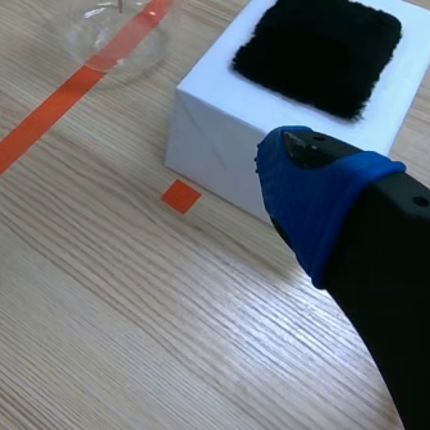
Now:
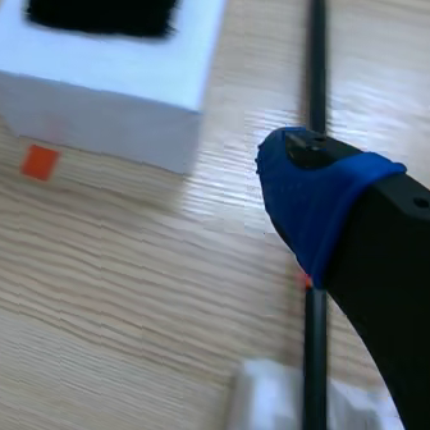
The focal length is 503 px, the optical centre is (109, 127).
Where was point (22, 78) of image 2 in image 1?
[217, 113]
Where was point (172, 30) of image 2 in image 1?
[360, 117]
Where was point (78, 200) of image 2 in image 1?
[207, 240]
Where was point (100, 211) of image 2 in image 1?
[225, 257]
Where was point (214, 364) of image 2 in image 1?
out of view
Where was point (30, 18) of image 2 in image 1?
[234, 67]
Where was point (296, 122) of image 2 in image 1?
hidden
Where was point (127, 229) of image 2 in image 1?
[246, 282]
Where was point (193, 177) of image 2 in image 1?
hidden
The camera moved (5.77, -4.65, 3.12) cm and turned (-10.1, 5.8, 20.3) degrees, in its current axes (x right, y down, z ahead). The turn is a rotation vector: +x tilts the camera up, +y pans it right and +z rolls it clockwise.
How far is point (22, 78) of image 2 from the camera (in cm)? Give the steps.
Same point in image 1: (217, 113)
Lens distortion: small
Without the rotation = (217, 113) rotated by (10.1, -5.8, -20.3) degrees = (140, -3)
Shift in x = 140 - 22 = 118 px
Pixels from centre = 140 - 109 = 31 px
Depth = (focal length * move right - pixels from centre * move ahead) / shift = (503 * 5.77 - 31 * 3.12) / 118 = (2902.31 - 96.72) / 118 = 2805.59 / 118 = 23.8 cm
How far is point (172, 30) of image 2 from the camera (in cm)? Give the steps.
Same point in image 1: (360, 117)
Lens distortion: small
Without the rotation = (360, 117) rotated by (10.1, -5.8, -20.3) degrees = (273, -47)
Shift in x = 273 - 172 = 101 px
Pixels from centre = 273 - 109 = 164 px
Depth = (focal length * move right - pixels from centre * move ahead) / shift = (503 * 5.77 - 164 * 3.12) / 101 = (2902.31 - 511.68) / 101 = 2390.63 / 101 = 23.7 cm
